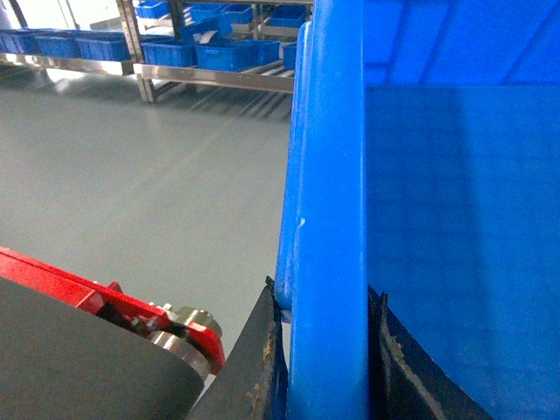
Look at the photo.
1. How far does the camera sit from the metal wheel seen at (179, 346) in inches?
About 14.9 in.
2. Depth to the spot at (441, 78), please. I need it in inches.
About 10.8 in.
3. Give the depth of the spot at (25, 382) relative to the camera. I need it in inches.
About 13.0 in.
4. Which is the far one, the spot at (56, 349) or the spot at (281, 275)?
The spot at (56, 349).
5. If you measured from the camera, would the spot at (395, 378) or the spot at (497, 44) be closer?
The spot at (395, 378).
